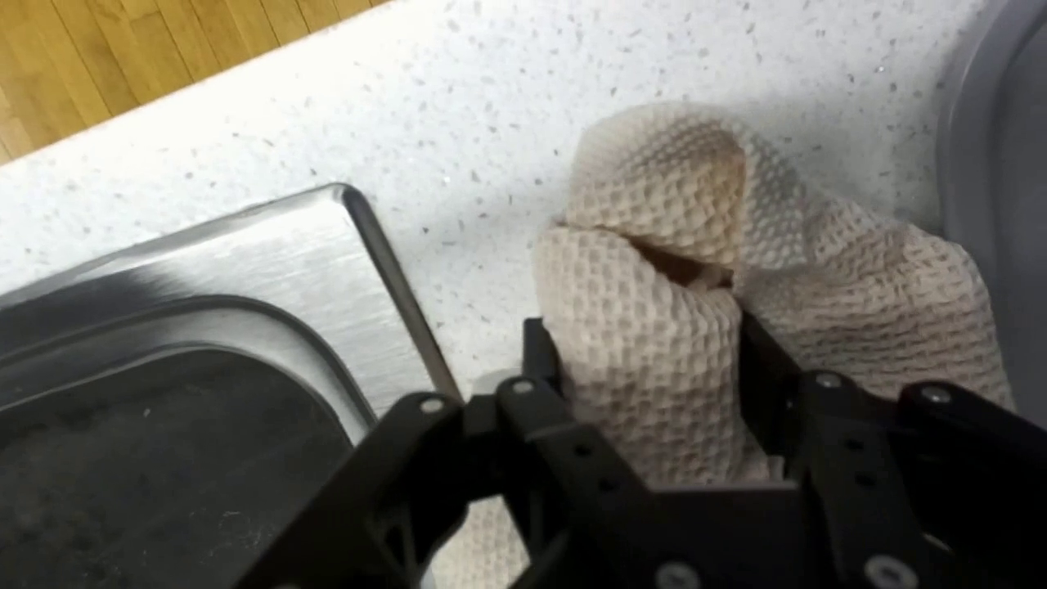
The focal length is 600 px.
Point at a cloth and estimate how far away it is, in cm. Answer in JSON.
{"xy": [646, 311], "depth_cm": 14.6}
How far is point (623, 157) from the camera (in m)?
0.154
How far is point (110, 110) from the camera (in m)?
1.083
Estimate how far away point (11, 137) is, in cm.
111.6
